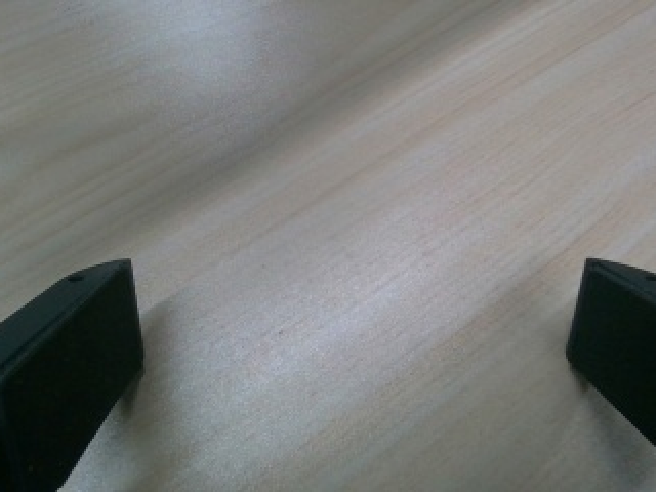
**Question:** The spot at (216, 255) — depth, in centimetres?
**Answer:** 12 cm

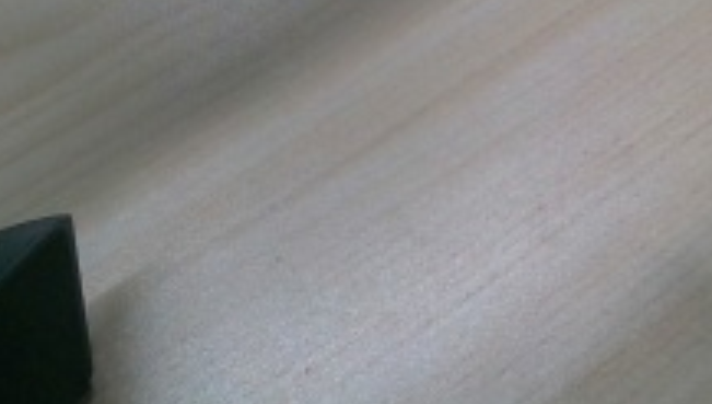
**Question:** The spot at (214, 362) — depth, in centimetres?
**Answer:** 11 cm

